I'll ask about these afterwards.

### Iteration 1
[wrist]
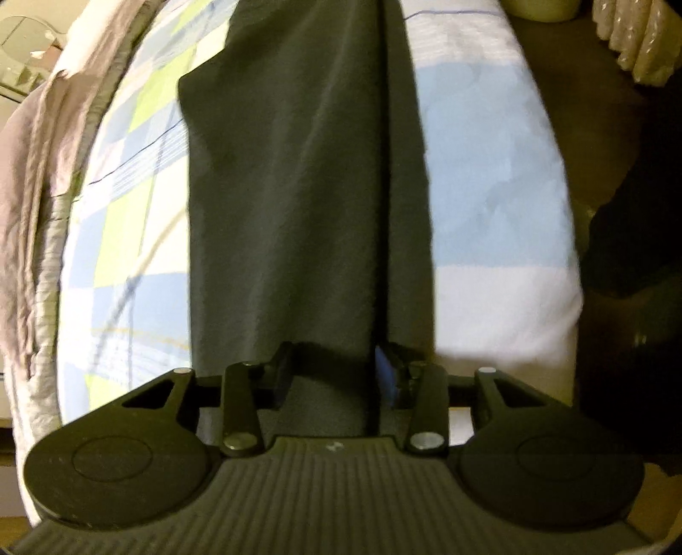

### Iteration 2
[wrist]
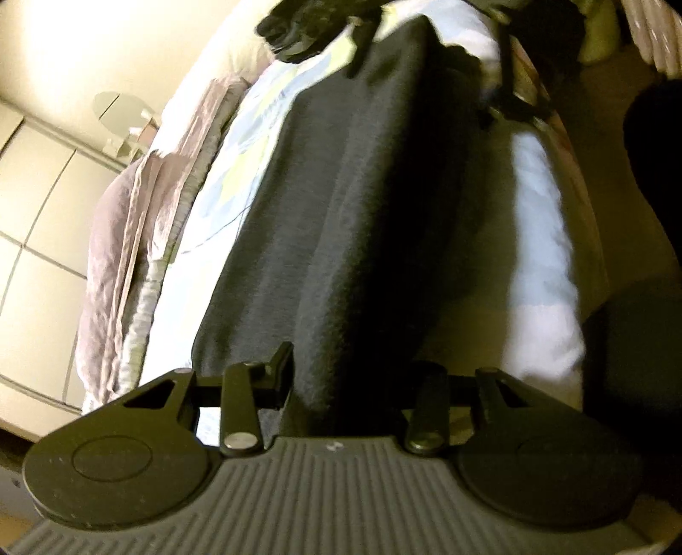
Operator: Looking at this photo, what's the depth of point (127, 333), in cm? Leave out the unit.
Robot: 71.6
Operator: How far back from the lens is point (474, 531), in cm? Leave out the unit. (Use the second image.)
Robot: 3.5
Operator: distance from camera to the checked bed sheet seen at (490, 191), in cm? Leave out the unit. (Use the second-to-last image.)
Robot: 13.5
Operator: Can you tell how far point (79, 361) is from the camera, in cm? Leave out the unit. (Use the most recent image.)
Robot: 66.5
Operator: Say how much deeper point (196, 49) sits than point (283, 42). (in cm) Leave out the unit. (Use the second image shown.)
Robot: 41.7
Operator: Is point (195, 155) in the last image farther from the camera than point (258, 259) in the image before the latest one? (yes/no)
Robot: Yes
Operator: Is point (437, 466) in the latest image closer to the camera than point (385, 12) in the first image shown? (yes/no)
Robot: Yes
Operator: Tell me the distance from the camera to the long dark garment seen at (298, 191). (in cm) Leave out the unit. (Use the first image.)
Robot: 16.2
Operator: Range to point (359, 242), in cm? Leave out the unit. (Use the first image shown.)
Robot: 15.2
